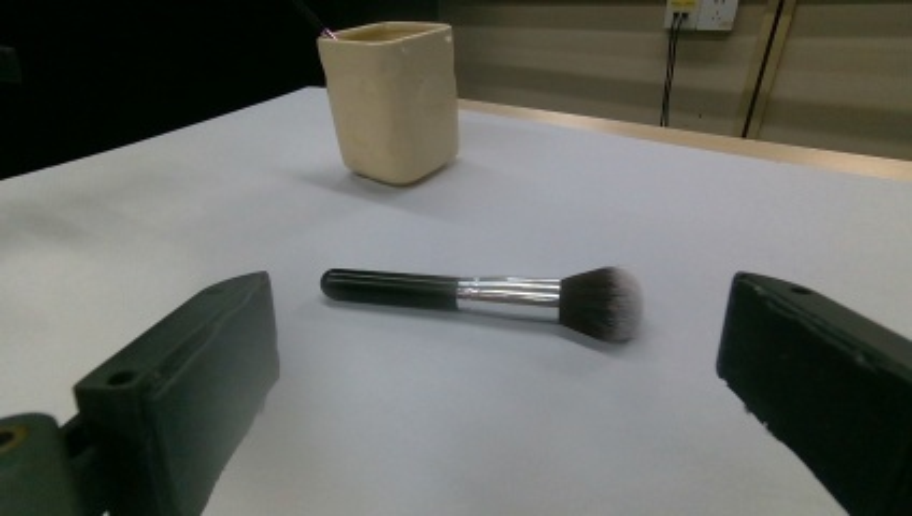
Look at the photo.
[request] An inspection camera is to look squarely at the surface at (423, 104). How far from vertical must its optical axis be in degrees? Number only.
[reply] 90
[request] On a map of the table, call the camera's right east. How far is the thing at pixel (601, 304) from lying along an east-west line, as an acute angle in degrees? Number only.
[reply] 16
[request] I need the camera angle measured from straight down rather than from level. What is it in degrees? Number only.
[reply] 56
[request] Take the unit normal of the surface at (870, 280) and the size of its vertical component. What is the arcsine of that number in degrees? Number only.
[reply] 90
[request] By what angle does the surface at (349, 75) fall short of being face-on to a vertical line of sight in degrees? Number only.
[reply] 87
